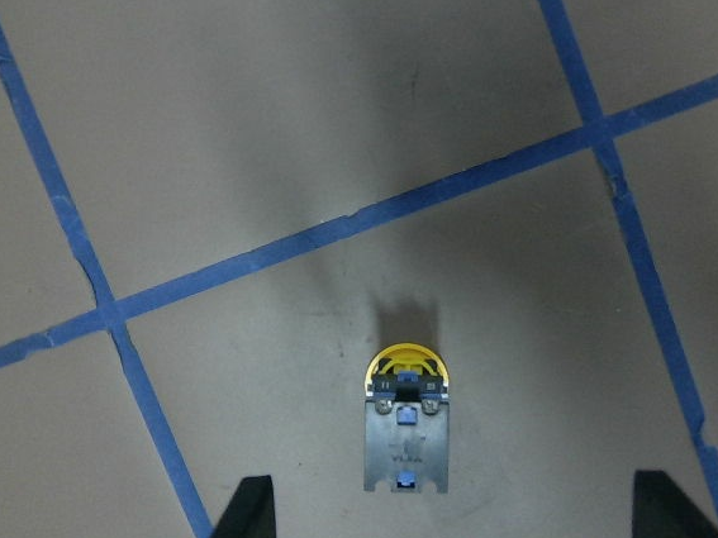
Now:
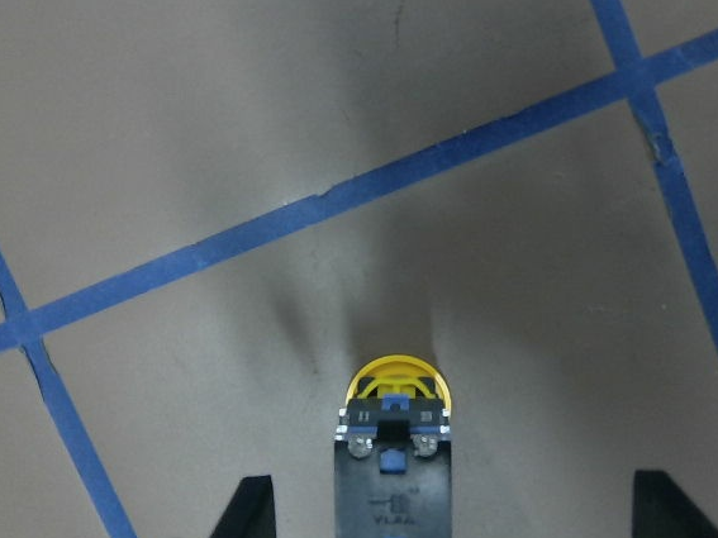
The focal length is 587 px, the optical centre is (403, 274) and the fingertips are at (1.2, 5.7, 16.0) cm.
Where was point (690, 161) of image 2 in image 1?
[640, 197]
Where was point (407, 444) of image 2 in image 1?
[417, 404]
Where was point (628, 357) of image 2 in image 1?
[590, 349]
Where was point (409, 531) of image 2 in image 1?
[417, 467]
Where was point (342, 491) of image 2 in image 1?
[369, 437]
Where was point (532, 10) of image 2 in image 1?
[519, 78]
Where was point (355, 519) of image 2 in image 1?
[378, 458]
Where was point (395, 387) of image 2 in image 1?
[407, 366]
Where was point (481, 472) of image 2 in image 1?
[471, 439]
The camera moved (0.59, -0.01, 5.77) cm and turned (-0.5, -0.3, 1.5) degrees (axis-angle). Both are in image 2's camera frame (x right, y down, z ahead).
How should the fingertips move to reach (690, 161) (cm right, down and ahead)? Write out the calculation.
Same point in image 1: (640, 197)
Lens distortion: small
With the camera's turn undone = (640, 197) rotated by (0.5, 0.3, -1.5) degrees = (642, 185)
Parallax in x = 642 - 690 = -48 px
Pixels from centre = 642 - 403 = 239 px
Depth = (focal length * move right - pixels from centre * move ahead) / parallax = (587 * 0.59 - 239 * 5.77) / (-48) = (346.33 - 1379.03) / (-48) = -1032.7 / (-48) = 21.5 cm
Right of the camera = (x - centre x) * depth / focal length = (690 - 403) * 21.5 / 587 = 10.5 cm
Down from the camera = (y - centre y) * depth / focal length = (161 - 274) * 21.5 / 587 = -4.1 cm
From the fingertips = (right, down, depth) - fingertips = (10.5, -4.1, 21.5) - (1.2, 5.7, 16.0) = (9.3, -9.8, 5.5) cm
Between the fingers? no
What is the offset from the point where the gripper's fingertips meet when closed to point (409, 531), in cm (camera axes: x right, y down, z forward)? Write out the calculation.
Same point in image 1: (417, 467)
Lens distortion: small
With the camera's turn undone = (417, 467) rotated by (0.5, 0.3, -1.5) degrees = (425, 461)
Parallax in y = 461 - 531 = -70 px
Pixels from centre = 461 - 274 = 187 px
Depth = (focal length * move down - pixels from centre * move ahead) / parallax = (587 * (-0.01) - 187 * 5.77) / (-70) = (-5.87 - 1078.99) / (-70) = -1084.86 / (-70) = 15.5 cm
Right of the camera = (x - centre x) * depth / focal length = (409 - 403) * 15.5 / 587 = 0.2 cm
Down from the camera = (y - centre y) * depth / focal length = (531 - 274) * 15.5 / 587 = 6.8 cm
From the fingertips = (right, down, depth) - fingertips = (0.2, 6.8, 15.5) - (1.2, 5.7, 16.0) = (-1.0, 1.1, -0.5) cm
Between the fingers? yes
